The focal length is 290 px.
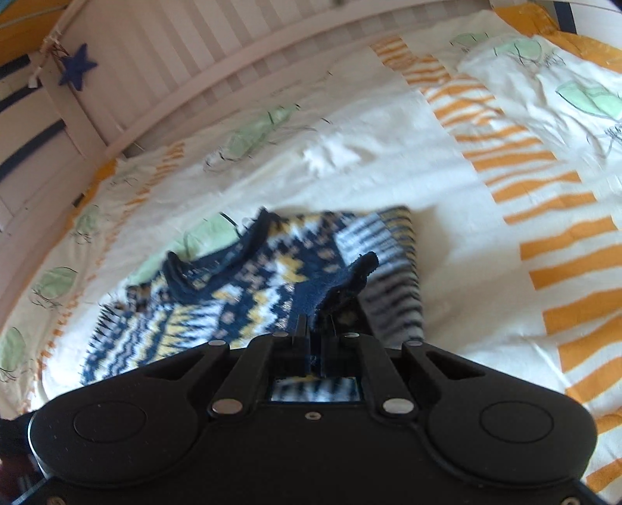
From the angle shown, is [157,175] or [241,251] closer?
[241,251]

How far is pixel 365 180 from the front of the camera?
0.299m

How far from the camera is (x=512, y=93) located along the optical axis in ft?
0.949

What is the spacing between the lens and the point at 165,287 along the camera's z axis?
13.30 inches

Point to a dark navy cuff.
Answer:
(350, 280)

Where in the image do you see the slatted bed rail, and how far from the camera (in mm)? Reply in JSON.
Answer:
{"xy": [194, 78], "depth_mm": 893}

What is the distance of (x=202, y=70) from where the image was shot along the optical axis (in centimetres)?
89.6

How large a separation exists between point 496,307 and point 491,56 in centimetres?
49.8

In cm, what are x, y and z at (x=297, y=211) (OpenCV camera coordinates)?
(-1.8, -4.5, 30.5)

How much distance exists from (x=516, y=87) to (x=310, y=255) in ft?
1.258

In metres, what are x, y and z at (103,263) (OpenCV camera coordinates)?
(-0.510, 0.023, 0.564)

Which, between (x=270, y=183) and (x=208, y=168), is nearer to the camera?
(x=270, y=183)

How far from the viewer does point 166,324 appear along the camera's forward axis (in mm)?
268

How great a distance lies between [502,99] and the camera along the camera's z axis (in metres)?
0.290

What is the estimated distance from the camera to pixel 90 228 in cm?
72.5

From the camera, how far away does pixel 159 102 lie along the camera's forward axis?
963 mm

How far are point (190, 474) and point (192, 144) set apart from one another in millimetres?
1045

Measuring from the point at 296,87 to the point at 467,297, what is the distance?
903mm

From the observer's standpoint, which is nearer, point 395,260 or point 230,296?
point 395,260
